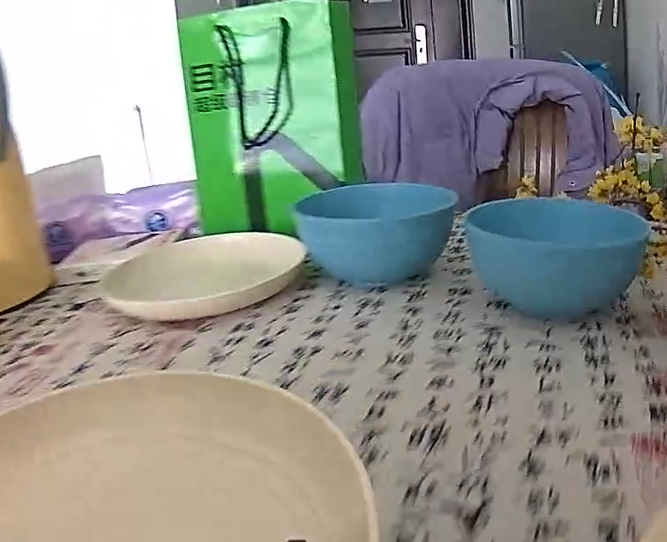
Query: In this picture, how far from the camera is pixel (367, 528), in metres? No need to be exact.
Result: approx. 0.14 m
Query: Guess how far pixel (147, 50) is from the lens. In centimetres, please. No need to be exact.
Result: approx. 288 cm
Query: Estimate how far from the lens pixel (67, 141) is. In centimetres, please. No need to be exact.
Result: approx. 310 cm
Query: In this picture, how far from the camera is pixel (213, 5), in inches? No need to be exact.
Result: approx. 127 in
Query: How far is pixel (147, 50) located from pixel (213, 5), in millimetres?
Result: approx. 560 mm
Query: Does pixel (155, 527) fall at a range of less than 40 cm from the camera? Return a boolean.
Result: true
